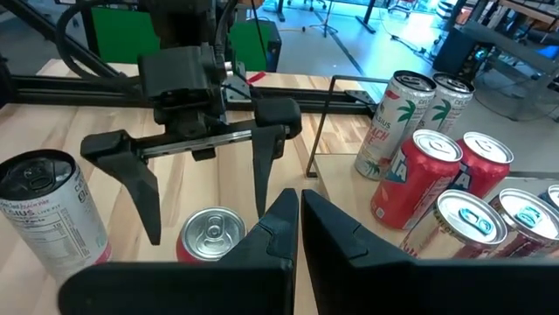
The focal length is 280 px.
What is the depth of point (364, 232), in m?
0.071
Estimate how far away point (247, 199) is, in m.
0.428
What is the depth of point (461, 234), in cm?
20.5
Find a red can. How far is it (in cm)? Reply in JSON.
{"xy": [424, 169], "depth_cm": 30.0}
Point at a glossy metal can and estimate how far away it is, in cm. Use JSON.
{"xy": [214, 231], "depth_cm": 24.2}
